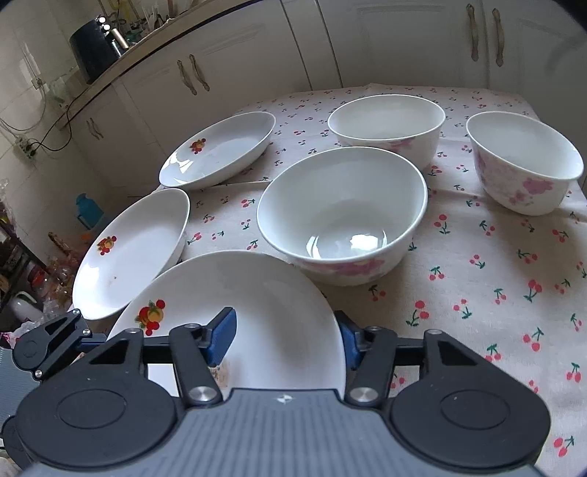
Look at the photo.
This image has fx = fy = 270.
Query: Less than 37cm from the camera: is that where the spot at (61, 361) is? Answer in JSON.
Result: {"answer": true}
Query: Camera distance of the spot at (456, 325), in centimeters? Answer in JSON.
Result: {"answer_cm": 13.3}
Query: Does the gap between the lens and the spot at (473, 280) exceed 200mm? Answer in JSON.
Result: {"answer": false}
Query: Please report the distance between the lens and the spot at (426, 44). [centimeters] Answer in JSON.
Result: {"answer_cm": 41.1}
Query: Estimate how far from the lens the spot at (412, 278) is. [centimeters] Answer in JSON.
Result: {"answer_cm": 16.4}
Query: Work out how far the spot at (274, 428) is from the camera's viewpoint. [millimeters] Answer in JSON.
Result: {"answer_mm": 46}
